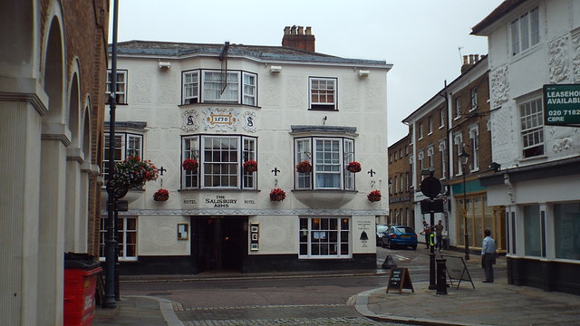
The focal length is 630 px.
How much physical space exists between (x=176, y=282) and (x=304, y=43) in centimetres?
1542

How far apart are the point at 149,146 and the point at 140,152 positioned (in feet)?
1.47

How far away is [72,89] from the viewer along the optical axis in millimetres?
10305

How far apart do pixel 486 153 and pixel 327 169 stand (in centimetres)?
1171

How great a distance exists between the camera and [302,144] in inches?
1051

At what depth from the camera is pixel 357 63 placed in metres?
27.4

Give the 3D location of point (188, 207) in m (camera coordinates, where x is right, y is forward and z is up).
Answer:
(-4.09, 25.47, -1.81)

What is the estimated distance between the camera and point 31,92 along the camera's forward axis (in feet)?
19.9

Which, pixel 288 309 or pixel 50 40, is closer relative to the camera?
pixel 50 40

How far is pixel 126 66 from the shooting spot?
25.8 m

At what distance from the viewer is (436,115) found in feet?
141

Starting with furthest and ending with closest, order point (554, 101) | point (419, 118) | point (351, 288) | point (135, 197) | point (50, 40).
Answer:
1. point (419, 118)
2. point (135, 197)
3. point (351, 288)
4. point (554, 101)
5. point (50, 40)

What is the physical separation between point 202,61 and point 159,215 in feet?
21.6

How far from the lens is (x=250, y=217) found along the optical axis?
26.1 metres

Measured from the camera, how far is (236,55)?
25.8 m

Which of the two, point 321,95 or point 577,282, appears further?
point 321,95

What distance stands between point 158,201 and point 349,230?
26.7ft

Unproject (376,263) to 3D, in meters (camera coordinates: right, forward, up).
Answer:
(3.81, 27.72, -4.45)

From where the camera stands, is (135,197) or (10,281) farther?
(135,197)

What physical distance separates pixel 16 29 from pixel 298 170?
20074 millimetres

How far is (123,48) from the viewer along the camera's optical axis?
26.0 metres

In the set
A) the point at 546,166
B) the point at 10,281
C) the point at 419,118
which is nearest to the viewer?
the point at 10,281

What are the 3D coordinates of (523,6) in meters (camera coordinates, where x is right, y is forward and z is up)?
(6.75, 18.20, 4.52)
